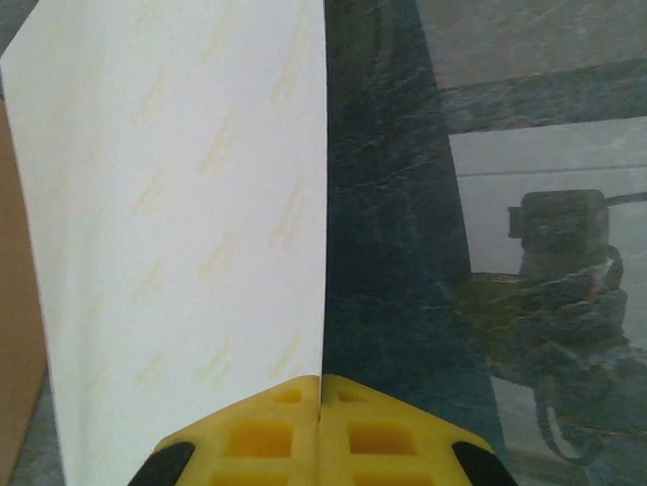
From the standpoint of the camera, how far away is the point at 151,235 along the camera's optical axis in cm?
22.1

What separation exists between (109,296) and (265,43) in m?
0.162

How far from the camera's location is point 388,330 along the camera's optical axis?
18.4 cm

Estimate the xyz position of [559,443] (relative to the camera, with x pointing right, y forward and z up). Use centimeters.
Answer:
(8.7, 15.6, -7.4)

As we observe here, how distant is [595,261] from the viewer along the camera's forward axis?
148 millimetres

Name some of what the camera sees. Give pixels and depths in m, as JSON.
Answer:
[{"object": "sheet", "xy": [178, 231], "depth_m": 0.212}]

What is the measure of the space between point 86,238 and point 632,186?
26.8 cm

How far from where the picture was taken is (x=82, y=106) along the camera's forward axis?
25.1 cm

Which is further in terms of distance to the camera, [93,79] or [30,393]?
[30,393]

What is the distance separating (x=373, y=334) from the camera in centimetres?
18.7

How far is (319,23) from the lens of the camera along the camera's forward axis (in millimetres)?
190

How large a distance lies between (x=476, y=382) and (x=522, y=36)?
13.4 cm

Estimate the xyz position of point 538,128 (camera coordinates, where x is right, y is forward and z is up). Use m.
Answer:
(0.080, 0.154, 0.042)

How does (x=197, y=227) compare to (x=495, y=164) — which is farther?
(x=197, y=227)

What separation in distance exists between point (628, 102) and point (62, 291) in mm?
307

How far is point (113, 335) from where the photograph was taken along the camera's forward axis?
0.777 feet

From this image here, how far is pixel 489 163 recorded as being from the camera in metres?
0.162

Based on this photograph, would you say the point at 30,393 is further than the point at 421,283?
Yes
